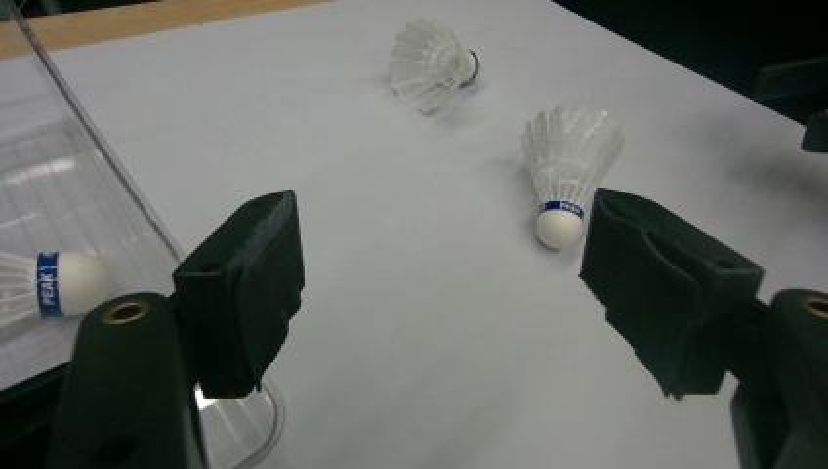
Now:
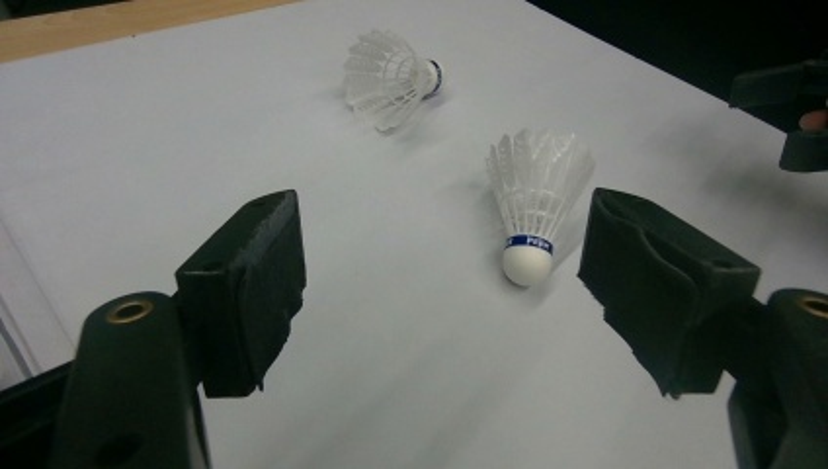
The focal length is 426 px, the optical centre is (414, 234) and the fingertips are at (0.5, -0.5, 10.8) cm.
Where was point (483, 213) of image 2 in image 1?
[517, 187]
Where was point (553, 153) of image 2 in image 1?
[586, 128]
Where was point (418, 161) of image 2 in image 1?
[456, 140]
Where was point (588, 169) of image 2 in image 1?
[618, 144]
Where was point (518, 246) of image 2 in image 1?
[551, 211]
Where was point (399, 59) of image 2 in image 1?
[440, 48]
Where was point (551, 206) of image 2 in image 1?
[583, 176]
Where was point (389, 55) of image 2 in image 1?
[432, 44]
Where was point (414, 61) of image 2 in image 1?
[457, 48]
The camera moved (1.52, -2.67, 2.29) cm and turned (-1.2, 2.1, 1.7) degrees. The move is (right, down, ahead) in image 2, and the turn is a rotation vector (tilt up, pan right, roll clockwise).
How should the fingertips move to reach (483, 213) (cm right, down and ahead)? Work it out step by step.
Match in image 1: (517, 187)
Lens distortion: small
Corrected for the turn = (517, 187) rotated by (1.2, -2.1, -1.7) degrees = (499, 176)
Shift in y = 176 - 213 = -37 px
Pixels from centre = 176 - 234 = -58 px
Depth = (focal length * move down - pixels from centre * move ahead) / shift = (426 * (-2.67) - (-58) * 2.29) / (-37) = (-1137.42 - (-132.82)) / (-37) = -1004.6 / (-37) = 27.2 cm
Right of the camera = (x - centre x) * depth / focal length = (483 - 414) * 27.2 / 426 = 4.4 cm
Down from the camera = (y - centre y) * depth / focal length = (213 - 234) * 27.2 / 426 = -1.3 cm
From the fingertips = (right, down, depth) - fingertips = (4.4, -1.3, 27.2) - (0.5, -0.5, 10.8) = (3.9, -0.8, 16.4) cm
Would the fingertips close on that exact spot? no
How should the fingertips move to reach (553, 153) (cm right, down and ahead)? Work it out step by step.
Match in image 1: (586, 128)
Lens distortion: small
Corrected for the turn = (586, 128) rotated by (1.2, -2.1, -1.7) degrees = (566, 115)
Shift in y = 115 - 153 = -38 px
Pixels from centre = 115 - 234 = -119 px
Depth = (focal length * move down - pixels from centre * move ahead) / shift = (426 * (-2.67) - (-119) * 2.29) / (-38) = (-1137.42 - (-272.51)) / (-38) = -864.91 / (-38) = 22.8 cm
Right of the camera = (x - centre x) * depth / focal length = (553 - 414) * 22.8 / 426 = 7.4 cm
Down from the camera = (y - centre y) * depth / focal length = (153 - 234) * 22.8 / 426 = -4.3 cm
From the fingertips = (right, down, depth) - fingertips = (7.4, -4.3, 22.8) - (0.5, -0.5, 10.8) = (6.9, -3.8, 12.0) cm
Would the fingertips close on that exact spot? no
